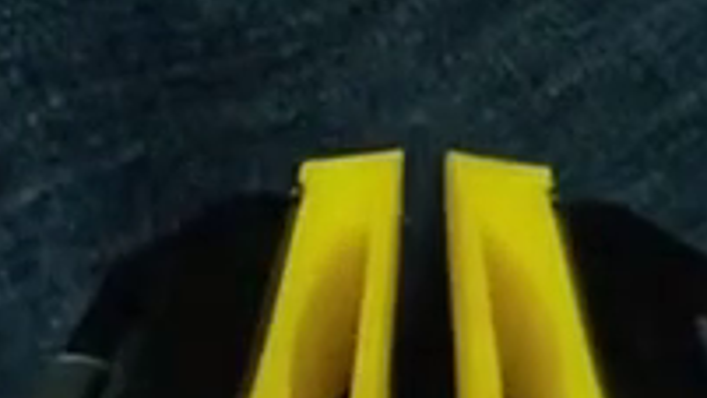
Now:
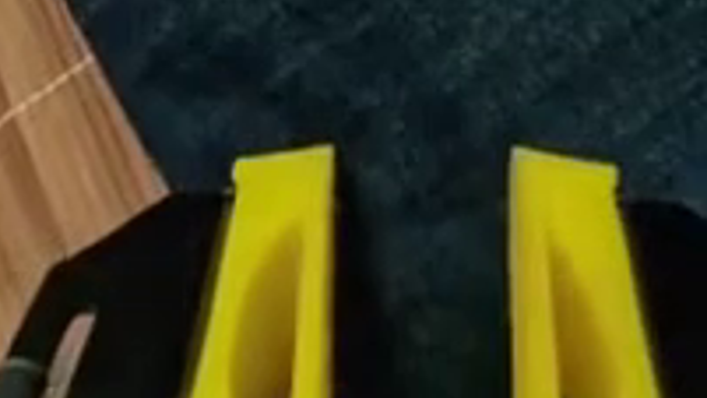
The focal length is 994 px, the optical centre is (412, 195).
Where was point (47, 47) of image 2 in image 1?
out of view
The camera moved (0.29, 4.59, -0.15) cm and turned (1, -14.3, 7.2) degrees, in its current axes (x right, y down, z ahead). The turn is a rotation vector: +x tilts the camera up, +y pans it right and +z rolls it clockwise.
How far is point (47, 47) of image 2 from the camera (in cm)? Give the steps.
In image 1: out of view, so can't triangulate
Depth by eye ~ 24.2 cm
